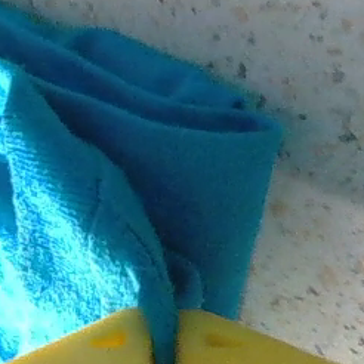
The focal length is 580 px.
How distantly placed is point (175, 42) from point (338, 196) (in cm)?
4.6

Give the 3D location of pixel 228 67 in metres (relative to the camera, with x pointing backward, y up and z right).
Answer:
(-0.116, 0.023, 0.009)

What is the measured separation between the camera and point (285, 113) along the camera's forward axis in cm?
11.3

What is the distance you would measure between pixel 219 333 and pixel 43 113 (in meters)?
0.05

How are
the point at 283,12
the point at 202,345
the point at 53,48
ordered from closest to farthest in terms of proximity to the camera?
the point at 202,345, the point at 283,12, the point at 53,48

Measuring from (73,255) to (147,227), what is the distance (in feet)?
0.05

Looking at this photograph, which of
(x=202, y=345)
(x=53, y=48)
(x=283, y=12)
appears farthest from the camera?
(x=53, y=48)

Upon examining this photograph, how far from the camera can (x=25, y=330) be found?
0.13 m

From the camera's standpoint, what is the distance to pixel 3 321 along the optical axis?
137 mm

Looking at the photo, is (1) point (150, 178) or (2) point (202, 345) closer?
(2) point (202, 345)

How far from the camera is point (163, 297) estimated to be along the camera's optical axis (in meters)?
0.09

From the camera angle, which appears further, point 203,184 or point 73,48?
point 73,48

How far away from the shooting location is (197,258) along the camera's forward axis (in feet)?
0.37

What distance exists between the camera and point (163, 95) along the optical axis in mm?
118

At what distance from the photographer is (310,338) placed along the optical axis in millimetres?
130

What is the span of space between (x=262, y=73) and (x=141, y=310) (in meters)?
0.05

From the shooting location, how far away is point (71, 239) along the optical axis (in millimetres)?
103

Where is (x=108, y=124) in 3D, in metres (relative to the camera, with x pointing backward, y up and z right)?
(-0.112, 0.011, -0.014)

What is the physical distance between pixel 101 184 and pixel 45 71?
37 millimetres

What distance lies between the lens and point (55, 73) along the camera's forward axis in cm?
12.6

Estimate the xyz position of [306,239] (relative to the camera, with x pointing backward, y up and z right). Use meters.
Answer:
(-0.121, -0.011, 0.025)

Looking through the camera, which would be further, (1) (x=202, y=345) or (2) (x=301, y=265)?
(2) (x=301, y=265)
